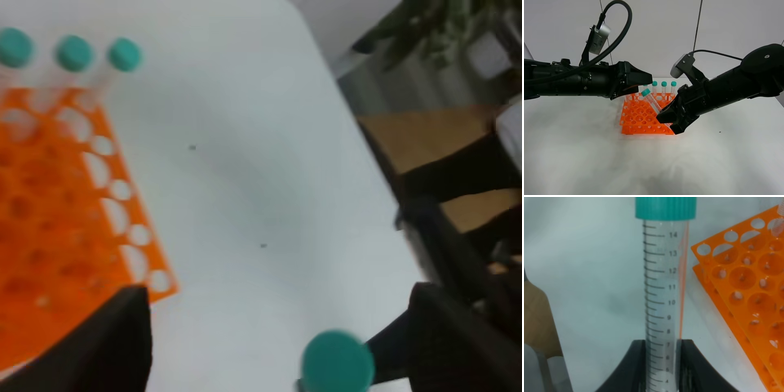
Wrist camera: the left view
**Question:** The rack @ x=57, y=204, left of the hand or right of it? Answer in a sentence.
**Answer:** In the photo, the rack @ x=57, y=204 is found to the left of the gripper.

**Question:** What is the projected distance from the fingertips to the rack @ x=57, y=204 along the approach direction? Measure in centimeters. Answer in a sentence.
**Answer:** In the pointing direction, the distance still to close between the jaws and the rack @ x=57, y=204 is 19.6 centimeters.

